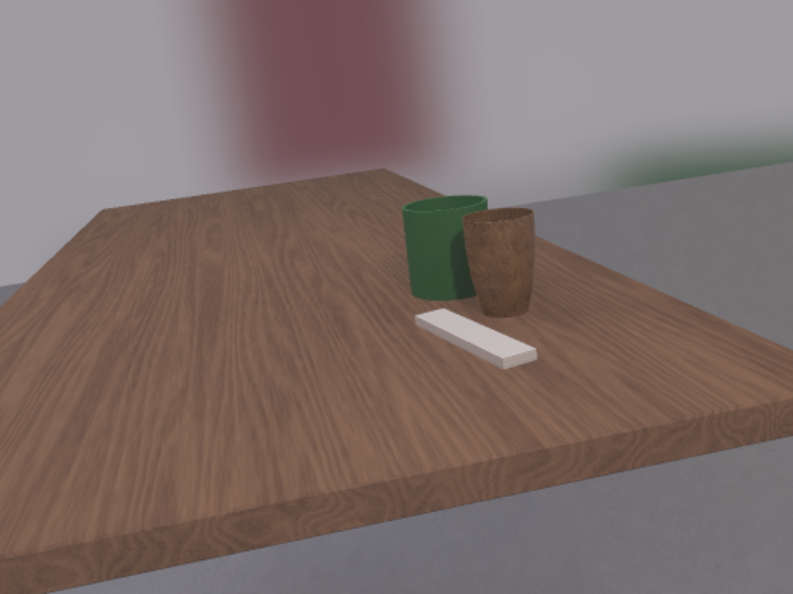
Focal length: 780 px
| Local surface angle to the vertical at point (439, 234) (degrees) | 0 |
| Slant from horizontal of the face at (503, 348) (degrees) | 1 |
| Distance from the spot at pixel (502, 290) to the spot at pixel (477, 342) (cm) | 9 |
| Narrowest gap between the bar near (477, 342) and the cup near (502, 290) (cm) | 3 |
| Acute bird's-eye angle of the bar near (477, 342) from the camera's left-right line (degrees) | 64 |
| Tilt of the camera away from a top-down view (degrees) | 74 |
